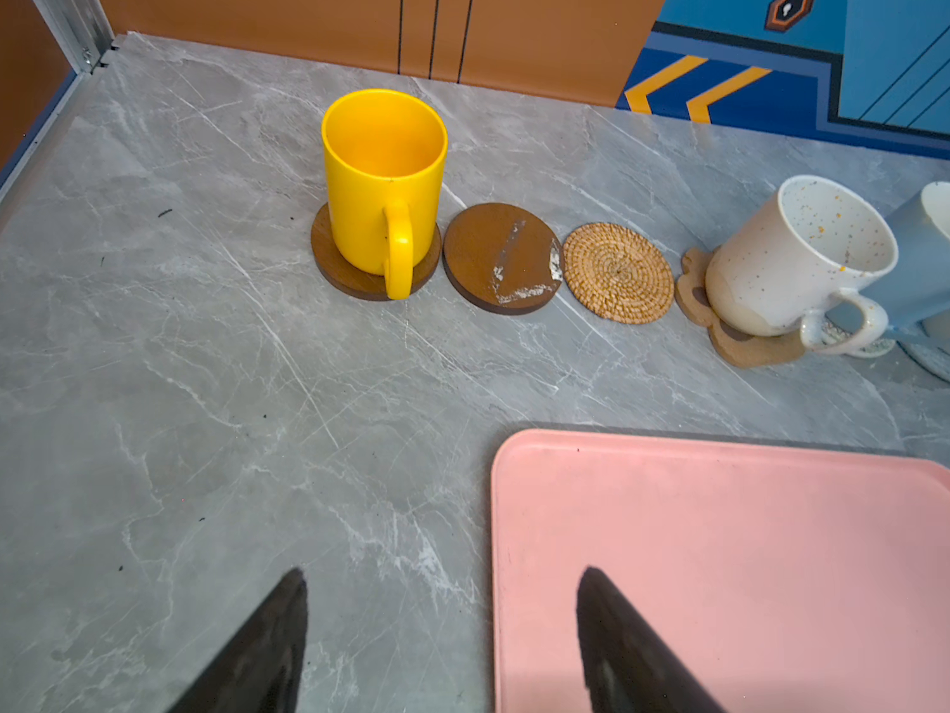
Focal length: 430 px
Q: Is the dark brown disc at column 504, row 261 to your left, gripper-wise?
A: No.
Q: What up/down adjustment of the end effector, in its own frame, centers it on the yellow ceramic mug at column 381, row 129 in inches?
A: Up 3.2 inches.
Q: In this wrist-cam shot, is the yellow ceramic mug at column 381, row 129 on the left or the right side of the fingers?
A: Left.
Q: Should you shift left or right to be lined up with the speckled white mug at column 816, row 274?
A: Right.
